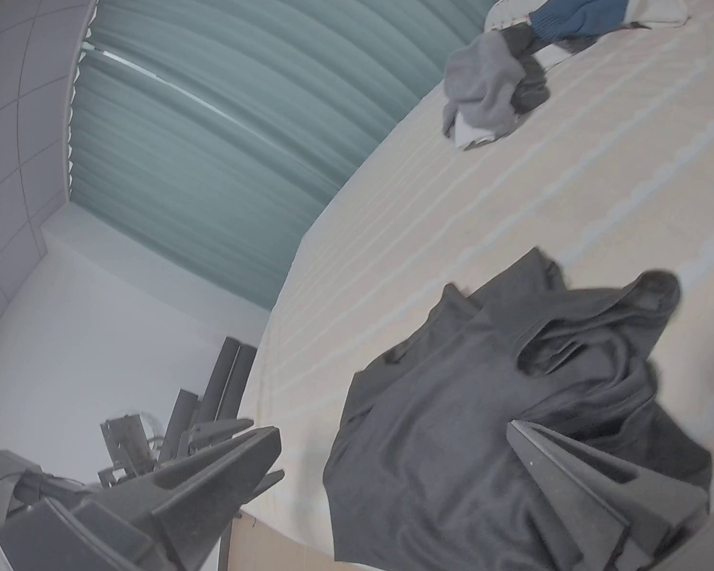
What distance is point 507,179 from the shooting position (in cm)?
26.2

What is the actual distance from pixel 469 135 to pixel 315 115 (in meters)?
1.35

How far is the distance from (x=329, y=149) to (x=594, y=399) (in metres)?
1.72

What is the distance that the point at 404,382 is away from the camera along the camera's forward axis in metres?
0.22

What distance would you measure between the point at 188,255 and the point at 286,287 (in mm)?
1623

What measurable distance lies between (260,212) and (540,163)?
1.93 m

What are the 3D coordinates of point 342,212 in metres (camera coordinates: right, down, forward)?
(-0.060, -0.292, 0.987)

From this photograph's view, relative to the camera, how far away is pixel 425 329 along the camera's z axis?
245 mm

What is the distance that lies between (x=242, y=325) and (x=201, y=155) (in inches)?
63.14

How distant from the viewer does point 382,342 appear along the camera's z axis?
1.045ft

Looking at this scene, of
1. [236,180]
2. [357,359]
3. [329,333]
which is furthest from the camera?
[236,180]

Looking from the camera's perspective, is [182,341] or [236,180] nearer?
[236,180]

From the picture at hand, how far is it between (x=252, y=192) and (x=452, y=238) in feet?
5.91

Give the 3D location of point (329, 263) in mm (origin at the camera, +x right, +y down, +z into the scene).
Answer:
(-82, -66, 739)

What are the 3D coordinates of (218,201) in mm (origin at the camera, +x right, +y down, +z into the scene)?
(-1074, -655, 1780)

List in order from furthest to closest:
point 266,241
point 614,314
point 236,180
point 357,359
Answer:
point 266,241 > point 236,180 > point 357,359 > point 614,314

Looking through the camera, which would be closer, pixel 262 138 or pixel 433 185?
pixel 433 185

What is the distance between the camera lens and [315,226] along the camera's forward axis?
56.80 inches

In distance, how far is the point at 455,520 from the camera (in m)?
0.11

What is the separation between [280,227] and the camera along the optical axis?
194.3 centimetres

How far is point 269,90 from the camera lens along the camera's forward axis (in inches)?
49.45

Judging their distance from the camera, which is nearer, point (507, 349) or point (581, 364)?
point (581, 364)

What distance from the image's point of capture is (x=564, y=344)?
122mm
